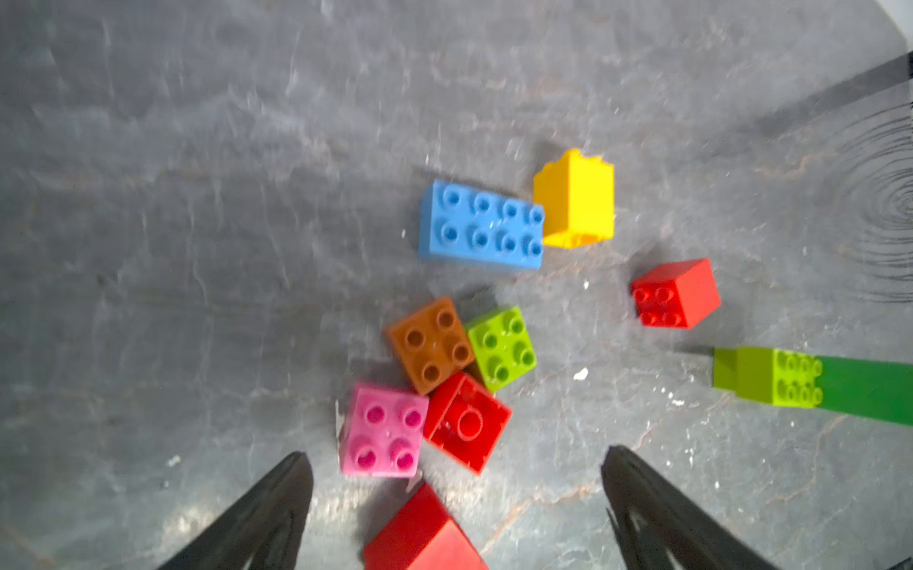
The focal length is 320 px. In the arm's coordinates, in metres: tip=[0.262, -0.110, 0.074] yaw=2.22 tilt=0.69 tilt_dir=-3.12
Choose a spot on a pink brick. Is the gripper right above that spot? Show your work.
Pink brick: pixel (385, 420)
Where the gripper would land: (409, 423)
Offset right in the picture: about -0.010 m
Offset up in the picture: about 0.003 m
Picture right, in the arm's axes = (cos(yaw), sin(yaw)) = (cos(2.22), sin(2.22)) = (-0.605, 0.797)
Picture up, in the arm's axes = (-sin(yaw), cos(yaw)) = (-0.797, -0.605)
Move = offset right * picture right + offset up * picture up = -0.010 * (-0.605, 0.797) + 0.003 * (-0.797, -0.605) = (0.004, -0.010) m
Goal = tip + move = (0.262, -0.110) + (0.004, -0.010) = (0.266, -0.120) m
Distance to move = sqrt(0.004^2 + (-0.010)^2) = 0.011 m
Lined up (within 0.02 m)? 0.011 < 0.02, so yes
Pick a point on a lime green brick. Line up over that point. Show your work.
Lime green brick: pixel (499, 337)
Where the gripper would land: (409, 423)
Offset right in the picture: about 0.046 m
Offset up in the picture: about 0.031 m
Picture right, in the arm's axes = (cos(yaw), sin(yaw)) = (cos(2.22), sin(2.22)) = (-0.605, 0.797)
Picture up, in the arm's axes = (-sin(yaw), cos(yaw)) = (-0.797, -0.605)
Move = offset right * picture right + offset up * picture up = 0.046 * (-0.605, 0.797) + 0.031 * (-0.797, -0.605) = (-0.053, 0.018) m
Goal = tip + move = (0.262, -0.110) + (-0.053, 0.018) = (0.209, -0.092) m
Distance to move = sqrt((-0.053)^2 + 0.018^2) = 0.056 m
Lined up already (within 0.02 m)? 0.056 >= 0.02, so no
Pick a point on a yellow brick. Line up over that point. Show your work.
Yellow brick: pixel (575, 183)
Where the gripper would land: (409, 423)
Offset right in the picture: about 0.085 m
Offset up in the picture: about 0.106 m
Picture right, in the arm's axes = (cos(yaw), sin(yaw)) = (cos(2.22), sin(2.22)) = (-0.605, 0.797)
Picture up, in the arm's axes = (-sin(yaw), cos(yaw)) = (-0.797, -0.605)
Move = offset right * picture right + offset up * picture up = 0.085 * (-0.605, 0.797) + 0.106 * (-0.797, -0.605) = (-0.136, 0.004) m
Goal = tip + move = (0.262, -0.110) + (-0.136, 0.004) = (0.126, -0.106) m
Distance to move = sqrt((-0.136)^2 + 0.004^2) = 0.136 m
Lined up already (within 0.02 m)? 0.136 >= 0.02, so no
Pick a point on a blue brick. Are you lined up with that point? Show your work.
Blue brick: pixel (480, 226)
Where the gripper would land: (409, 423)
Offset right in the picture: about 0.035 m
Offset up in the picture: about 0.083 m
Picture right, in the arm's axes = (cos(yaw), sin(yaw)) = (cos(2.22), sin(2.22)) = (-0.605, 0.797)
Picture up, in the arm's axes = (-sin(yaw), cos(yaw)) = (-0.797, -0.605)
Move = offset right * picture right + offset up * picture up = 0.035 * (-0.605, 0.797) + 0.083 * (-0.797, -0.605) = (-0.087, -0.022) m
Goal = tip + move = (0.262, -0.110) + (-0.087, -0.022) = (0.175, -0.132) m
Distance to move = sqrt((-0.087)^2 + (-0.022)^2) = 0.090 m
Lined up (within 0.02 m)? 0.090 >= 0.02, so no
